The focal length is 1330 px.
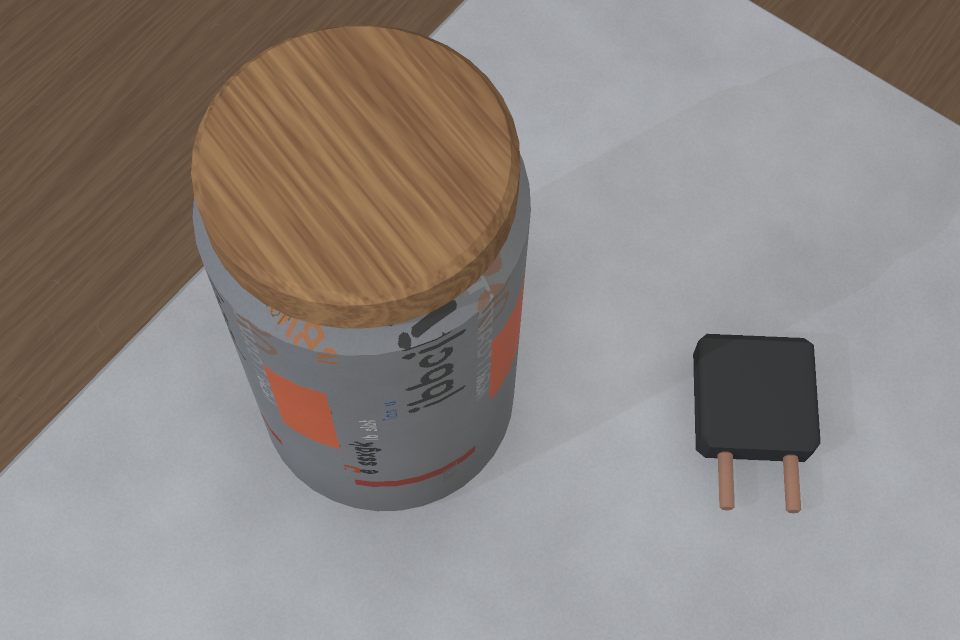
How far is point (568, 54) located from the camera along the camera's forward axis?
17.95 inches

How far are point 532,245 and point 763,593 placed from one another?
5.06 inches

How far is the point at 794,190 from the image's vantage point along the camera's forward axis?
0.43 m

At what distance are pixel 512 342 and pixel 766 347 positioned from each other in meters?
0.10

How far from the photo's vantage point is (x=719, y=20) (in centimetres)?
46.3

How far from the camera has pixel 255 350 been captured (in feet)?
0.98

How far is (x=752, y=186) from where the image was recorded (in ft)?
1.43

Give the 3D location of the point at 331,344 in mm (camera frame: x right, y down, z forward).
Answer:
(-31, 5, 279)

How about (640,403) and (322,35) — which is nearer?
(322,35)

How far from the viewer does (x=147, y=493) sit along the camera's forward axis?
1.274ft

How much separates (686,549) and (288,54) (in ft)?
0.61

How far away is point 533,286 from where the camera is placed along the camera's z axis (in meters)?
0.42

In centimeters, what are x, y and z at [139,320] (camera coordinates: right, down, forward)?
(-30.1, 0.0, 117.4)

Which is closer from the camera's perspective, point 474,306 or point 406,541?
point 474,306

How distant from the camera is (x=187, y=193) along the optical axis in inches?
48.40

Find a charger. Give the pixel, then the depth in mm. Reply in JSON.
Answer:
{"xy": [756, 406], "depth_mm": 386}

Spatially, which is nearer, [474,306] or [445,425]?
[474,306]
